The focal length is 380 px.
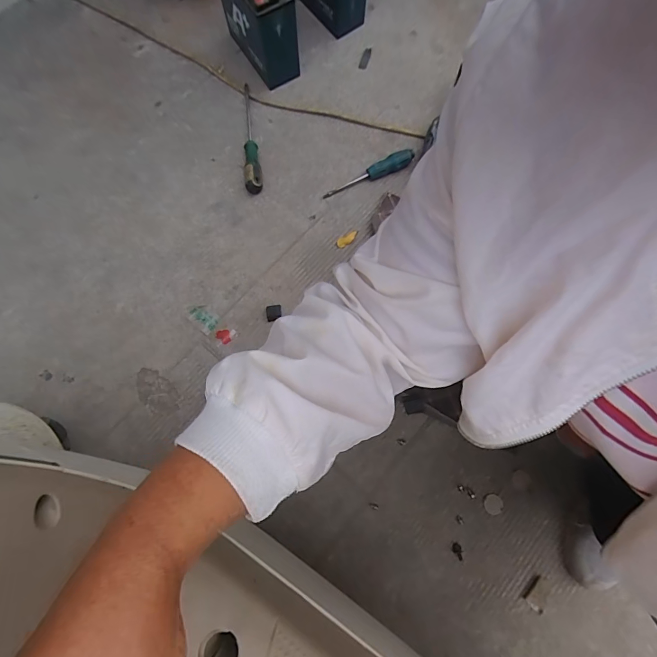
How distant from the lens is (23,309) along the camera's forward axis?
69.6 centimetres

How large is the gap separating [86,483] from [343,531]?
0.422 metres

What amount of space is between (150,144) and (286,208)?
31.6 cm

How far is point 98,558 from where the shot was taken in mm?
161

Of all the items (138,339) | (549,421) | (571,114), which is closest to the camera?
(571,114)

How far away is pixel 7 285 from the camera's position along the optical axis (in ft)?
2.304

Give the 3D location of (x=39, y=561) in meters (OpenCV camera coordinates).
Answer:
(-0.193, 0.155, 0.251)

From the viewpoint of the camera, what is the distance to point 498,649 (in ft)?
1.860

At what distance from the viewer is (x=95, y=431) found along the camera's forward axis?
0.637 metres

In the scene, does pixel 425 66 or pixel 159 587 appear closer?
pixel 159 587

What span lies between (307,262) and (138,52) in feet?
2.124

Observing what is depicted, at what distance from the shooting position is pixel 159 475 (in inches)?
7.45

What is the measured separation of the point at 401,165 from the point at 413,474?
22.94 inches

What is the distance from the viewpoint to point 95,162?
0.766 meters

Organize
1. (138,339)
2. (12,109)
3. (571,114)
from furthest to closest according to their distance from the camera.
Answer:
(12,109)
(138,339)
(571,114)

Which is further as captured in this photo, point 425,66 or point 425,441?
point 425,66

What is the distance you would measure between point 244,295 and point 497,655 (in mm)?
699

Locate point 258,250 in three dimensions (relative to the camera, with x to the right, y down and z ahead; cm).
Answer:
(-13.3, -14.9, 71.7)

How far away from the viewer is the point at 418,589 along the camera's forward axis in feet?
1.910

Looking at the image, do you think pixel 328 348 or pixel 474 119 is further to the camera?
pixel 328 348

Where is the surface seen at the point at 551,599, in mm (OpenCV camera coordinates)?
(346, 420, 584)

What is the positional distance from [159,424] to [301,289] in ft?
1.126

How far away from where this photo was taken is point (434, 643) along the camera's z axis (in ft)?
1.855
